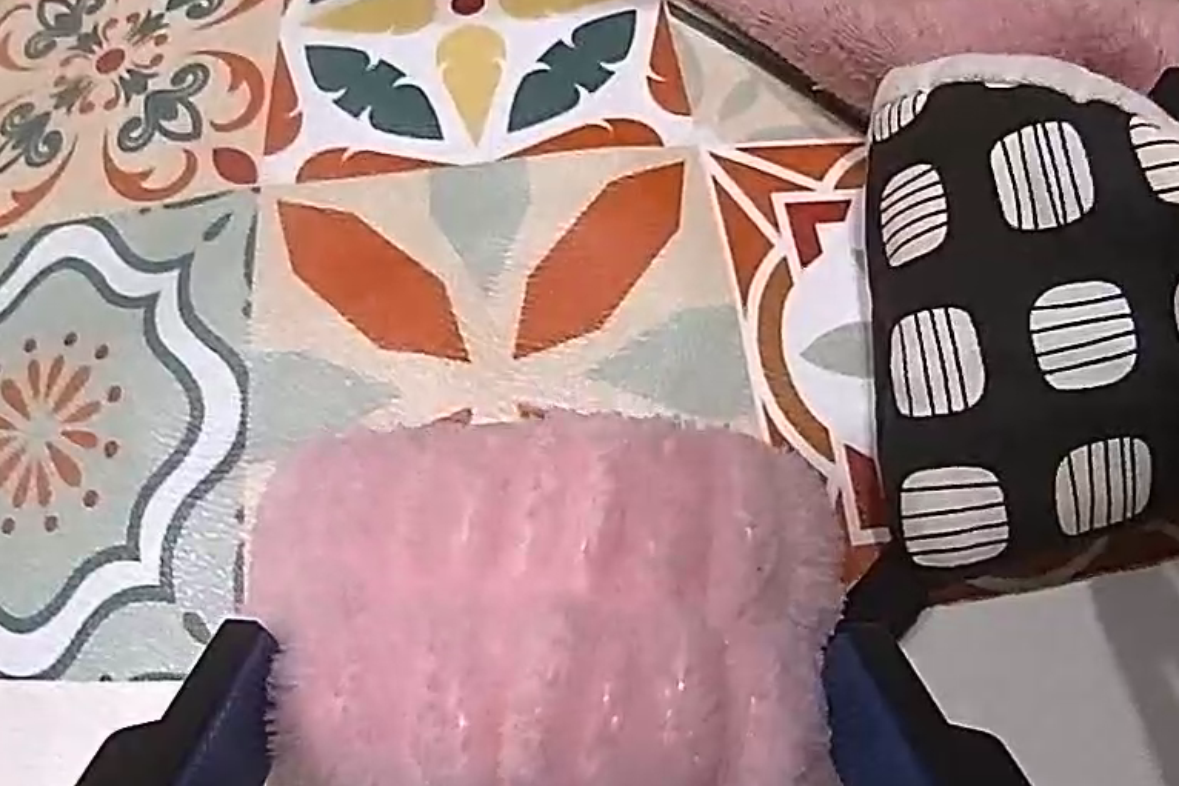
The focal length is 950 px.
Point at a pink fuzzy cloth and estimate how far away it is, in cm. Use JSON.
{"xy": [559, 623], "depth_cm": 10.2}
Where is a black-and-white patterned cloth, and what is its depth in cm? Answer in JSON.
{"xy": [1105, 331], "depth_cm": 12.2}
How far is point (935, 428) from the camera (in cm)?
13.7
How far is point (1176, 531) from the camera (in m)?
0.149
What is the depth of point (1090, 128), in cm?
11.9
